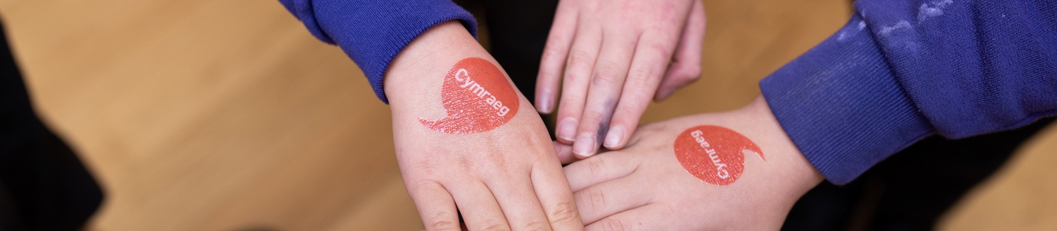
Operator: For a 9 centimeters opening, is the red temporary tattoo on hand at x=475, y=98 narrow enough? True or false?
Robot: true
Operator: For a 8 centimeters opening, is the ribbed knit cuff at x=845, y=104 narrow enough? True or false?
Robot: true
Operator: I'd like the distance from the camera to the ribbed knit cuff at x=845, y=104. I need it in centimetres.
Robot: 36.6
